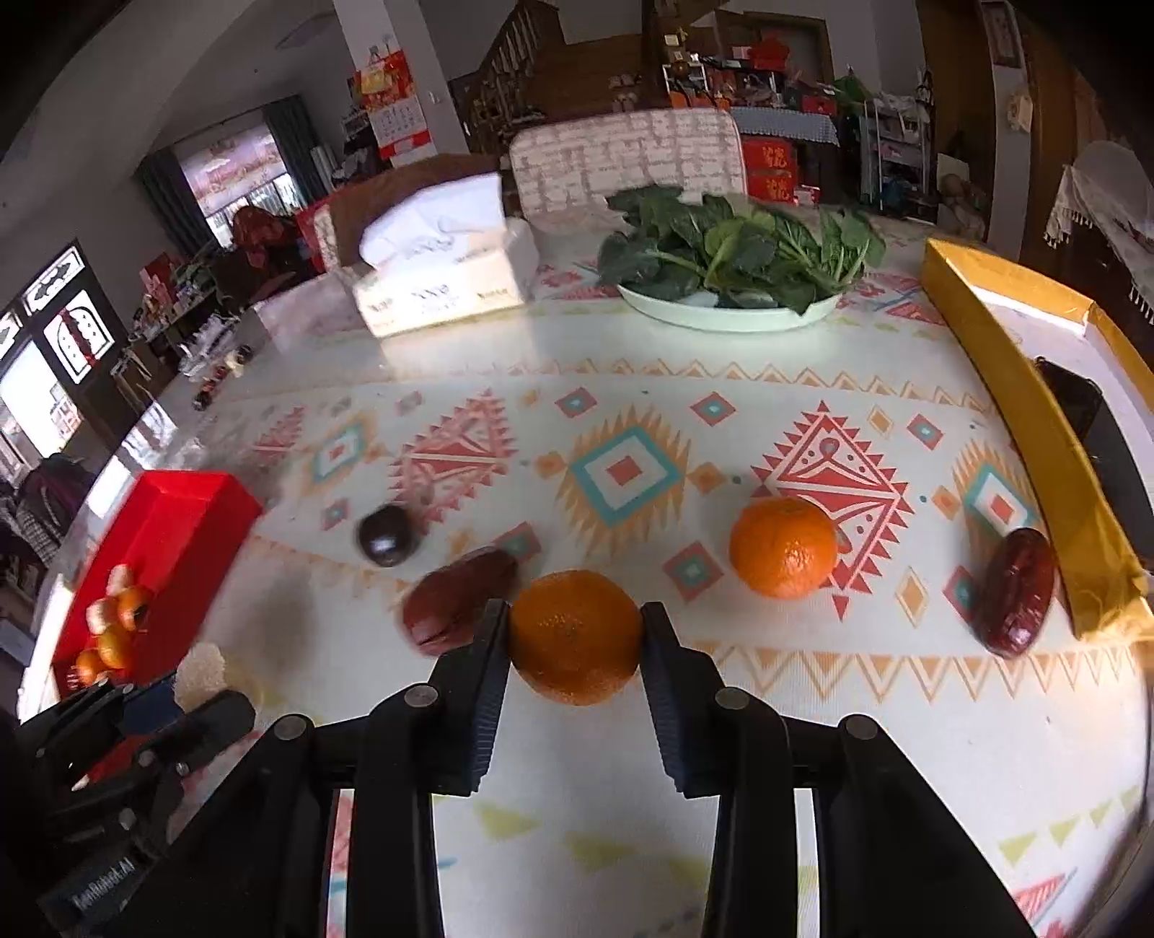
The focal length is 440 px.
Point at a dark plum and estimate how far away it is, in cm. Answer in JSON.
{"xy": [388, 535], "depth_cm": 17.1}
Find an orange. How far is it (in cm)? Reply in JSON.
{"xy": [575, 636], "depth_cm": 10.0}
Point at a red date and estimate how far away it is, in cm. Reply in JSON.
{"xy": [455, 599], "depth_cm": 13.6}
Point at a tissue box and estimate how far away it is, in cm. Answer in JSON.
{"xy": [441, 282], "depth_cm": 29.5}
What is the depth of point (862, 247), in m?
0.192
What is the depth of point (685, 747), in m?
0.067
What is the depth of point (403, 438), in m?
0.243
